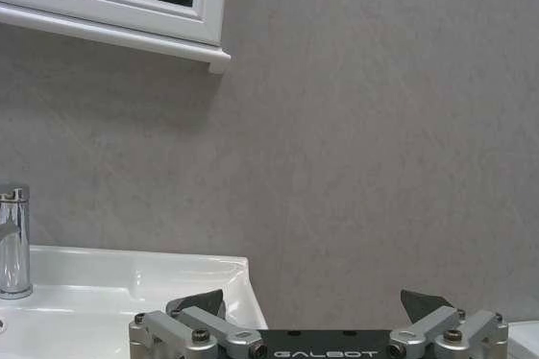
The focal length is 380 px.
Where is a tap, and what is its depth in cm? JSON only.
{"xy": [12, 232], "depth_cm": 60.4}
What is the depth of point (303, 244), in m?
0.843
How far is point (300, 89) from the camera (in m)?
0.781
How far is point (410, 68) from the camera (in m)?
0.839
